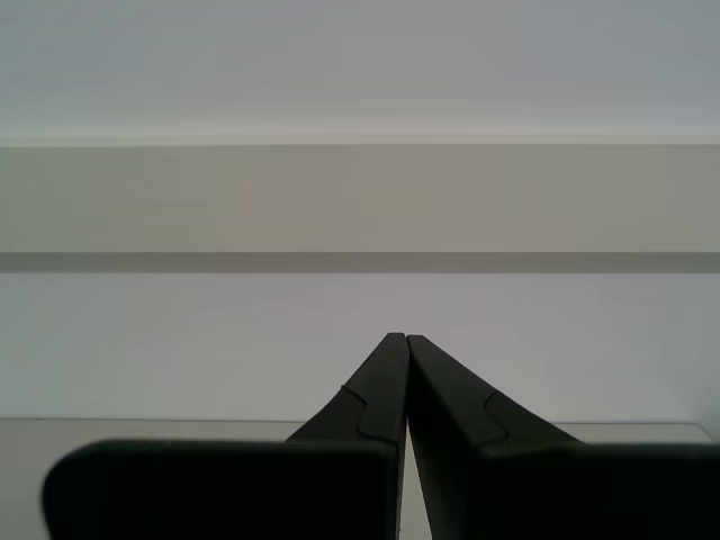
Tell me the distance from the viewpoint to the surface at (x=69, y=164).
[A] 18.4 in
[B] 36.2 in
[A]
Tell me the distance from the viewpoint to the surface at (x=83, y=18).
[A] 17.2 in
[B] 47.2 in
[C] 28.5 in
[A]
Tell me the distance from the viewpoint to the surface at (x=221, y=376).
[A] 22.9 in
[B] 50.2 in
[C] 110.0 in
[A]
Tell me the distance from the viewpoint to the surface at (x=173, y=68).
[A] 17.7 in
[B] 8.4 in
[C] 77.6 in
[D] 37.1 in
[A]
Tell me the distance from the viewpoint to the surface at (x=389, y=230).
[A] 19.2 in
[B] 4.2 in
[C] 8.9 in
[D] 41.3 in
[A]
Tell me the distance from the viewpoint to the surface at (x=225, y=183).
[A] 8.9 in
[B] 18.6 in
[B]
